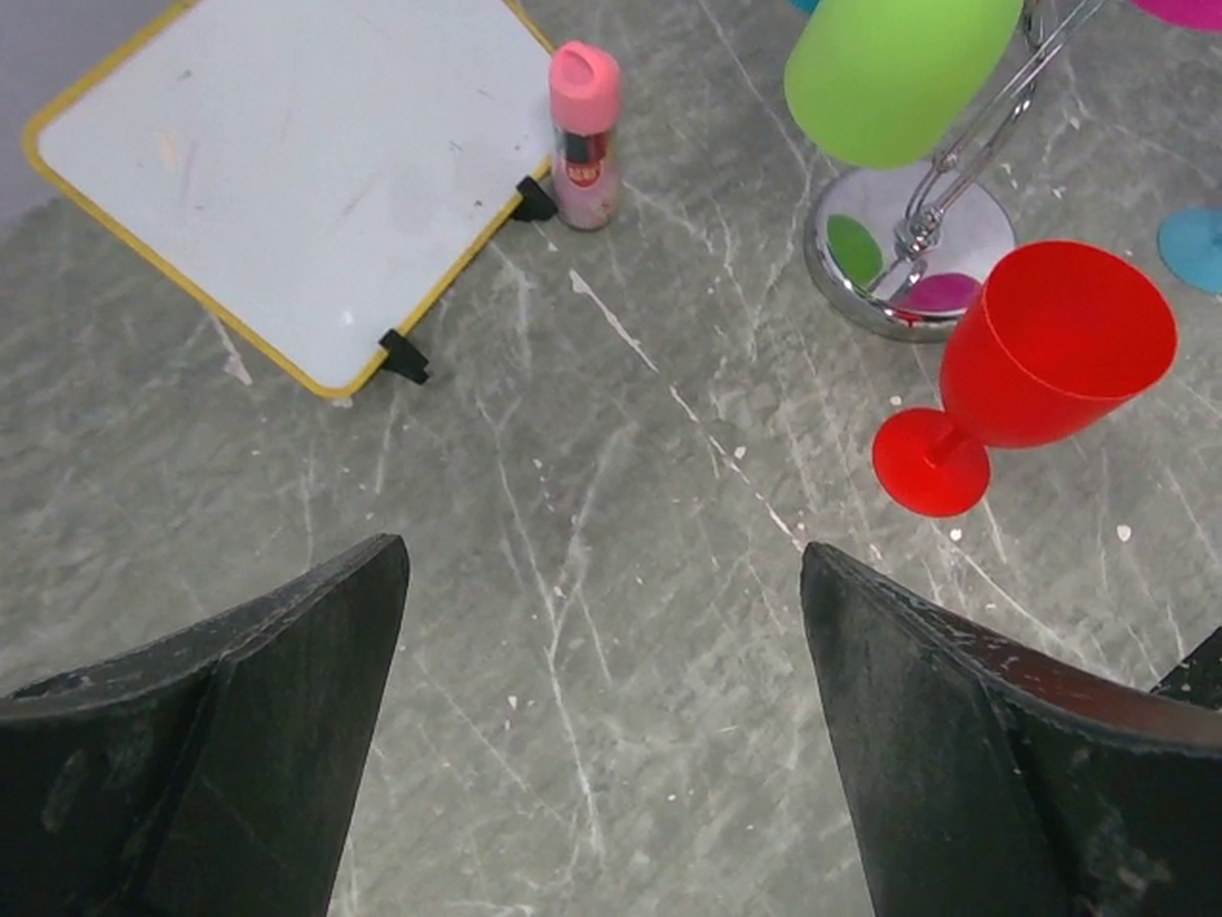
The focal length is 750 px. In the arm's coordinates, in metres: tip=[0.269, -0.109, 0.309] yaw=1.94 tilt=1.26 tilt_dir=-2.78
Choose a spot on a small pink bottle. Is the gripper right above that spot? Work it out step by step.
Small pink bottle: at (583, 77)
Where the gripper would land: (608, 694)
Gap right in the picture ≈ -0.017 m
Gap up in the picture ≈ 0.323 m
Picture right, in the arm's axes = (cos(yaw), sin(yaw)) = (cos(1.94), sin(1.94)) = (-0.361, 0.933)
Picture up, in the arm's axes = (-sin(yaw), cos(yaw)) = (-0.933, -0.361)
Move = gap right * picture right + gap up * picture up = -0.017 * (-0.361, 0.933) + 0.323 * (-0.933, -0.361) = (-0.295, -0.132) m
Target = tip + move = (0.269, -0.109) + (-0.295, -0.132) = (-0.026, -0.241) m
Length of the move = sqrt((-0.295)^2 + (-0.132)^2) = 0.323 m
Lined up (within 0.02 m)? 0.323 >= 0.02, so no
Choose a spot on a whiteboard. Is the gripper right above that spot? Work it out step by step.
Whiteboard: at (312, 161)
Where the gripper would land: (608, 694)
Gap right in the picture ≈ -0.183 m
Gap up in the picture ≈ 0.301 m
Picture right, in the arm's axes = (cos(yaw), sin(yaw)) = (cos(1.94), sin(1.94)) = (-0.361, 0.933)
Picture up, in the arm's axes = (-sin(yaw), cos(yaw)) = (-0.933, -0.361)
Move = gap right * picture right + gap up * picture up = -0.183 * (-0.361, 0.933) + 0.301 * (-0.933, -0.361) = (-0.215, -0.279) m
Target = tip + move = (0.269, -0.109) + (-0.215, -0.279) = (0.054, -0.388) m
Length of the move = sqrt((-0.215)^2 + (-0.279)^2) = 0.352 m
Lined up (within 0.02 m)? 0.352 >= 0.02, so no
